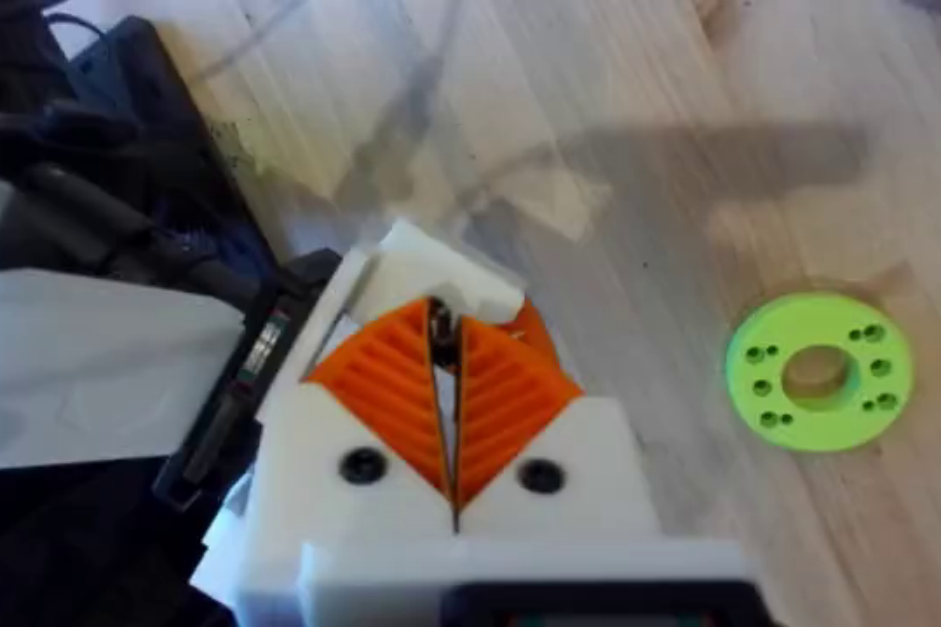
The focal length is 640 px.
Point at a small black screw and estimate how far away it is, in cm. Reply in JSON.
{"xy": [361, 469], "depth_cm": 14.1}
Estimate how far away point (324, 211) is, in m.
0.408
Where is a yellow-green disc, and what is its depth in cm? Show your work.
Location: (807, 321)
Edge pixels: (819, 293), (819, 450)
Apparent size = 450 - 293 = 157 px
True size ≈ 8.7 cm
Distance from the camera = focal length · true size / apparent size = 640 · 8.7 / 157 = 35.5 cm
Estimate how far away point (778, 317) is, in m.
0.339
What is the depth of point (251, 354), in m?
0.217
